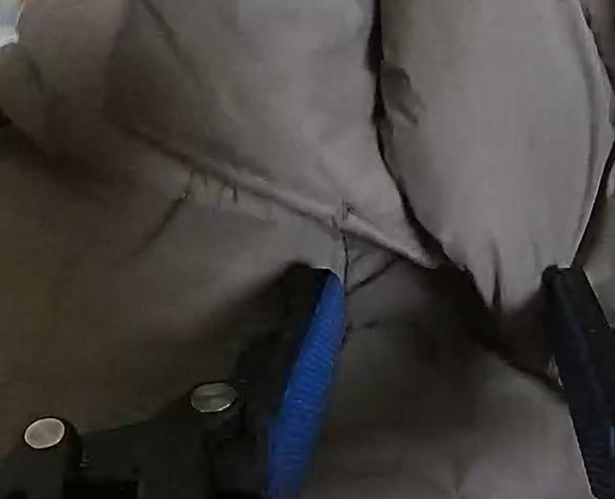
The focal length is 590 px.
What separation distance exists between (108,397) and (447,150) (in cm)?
8.7

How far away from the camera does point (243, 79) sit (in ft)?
0.391

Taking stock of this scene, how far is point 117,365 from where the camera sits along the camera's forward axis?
118 millimetres

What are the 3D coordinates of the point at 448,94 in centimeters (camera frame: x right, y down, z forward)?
(2.8, -3.1, 11.2)

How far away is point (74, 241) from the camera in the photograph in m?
0.123

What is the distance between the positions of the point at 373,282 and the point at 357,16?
0.060m

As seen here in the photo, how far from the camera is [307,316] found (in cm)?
10.4

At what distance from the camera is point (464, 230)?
0.365 feet

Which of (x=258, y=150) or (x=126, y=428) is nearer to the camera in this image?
(x=126, y=428)

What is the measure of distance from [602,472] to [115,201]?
10.9 centimetres

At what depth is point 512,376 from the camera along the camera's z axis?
133 mm

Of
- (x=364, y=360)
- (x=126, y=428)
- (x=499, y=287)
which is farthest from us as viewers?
(x=364, y=360)

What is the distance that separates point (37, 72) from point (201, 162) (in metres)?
0.048

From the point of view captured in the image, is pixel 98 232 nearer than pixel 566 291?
No

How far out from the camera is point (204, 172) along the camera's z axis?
0.126 meters

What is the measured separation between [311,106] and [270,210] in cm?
2.4

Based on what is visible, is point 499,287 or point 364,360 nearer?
point 499,287

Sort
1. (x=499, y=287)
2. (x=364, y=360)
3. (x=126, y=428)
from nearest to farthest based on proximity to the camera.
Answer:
(x=126, y=428) < (x=499, y=287) < (x=364, y=360)

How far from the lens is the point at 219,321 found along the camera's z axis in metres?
0.124

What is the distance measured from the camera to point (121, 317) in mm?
121

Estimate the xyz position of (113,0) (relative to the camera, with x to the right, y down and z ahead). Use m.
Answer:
(-0.049, -0.055, 0.124)

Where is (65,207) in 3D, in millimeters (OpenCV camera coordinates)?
(-55, -7, 125)

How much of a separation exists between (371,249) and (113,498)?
0.082 metres
